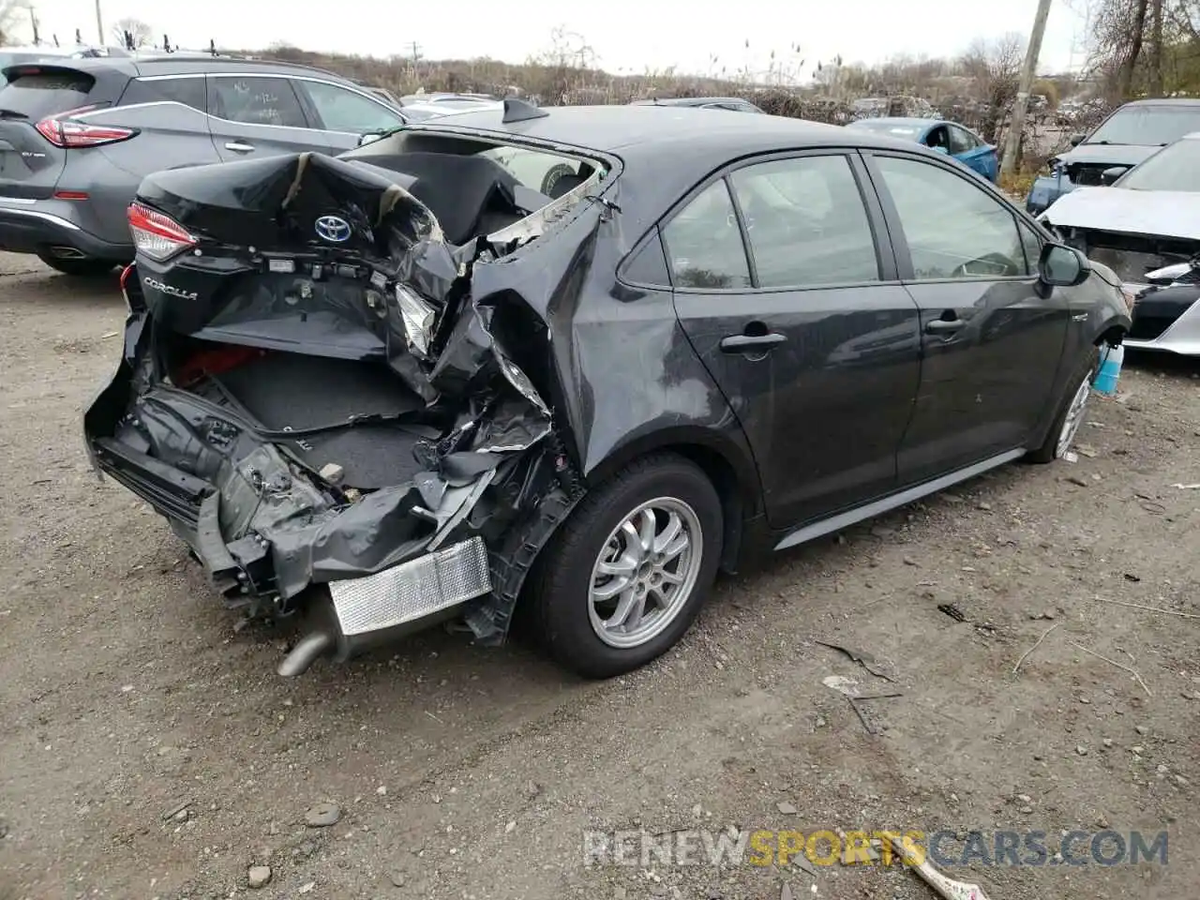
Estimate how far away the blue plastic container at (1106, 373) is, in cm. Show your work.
Opposite edges: (1113, 345), (1102, 395)
Real size ≈ 27.7 cm
Size in the image = √((1113 − 1102)² + (395 − 345)²) = 51 px
Focal length ≈ 920 px
Distance = focal length × real size / size in the image = 920 × 27.7 / 51 = 499.7 cm
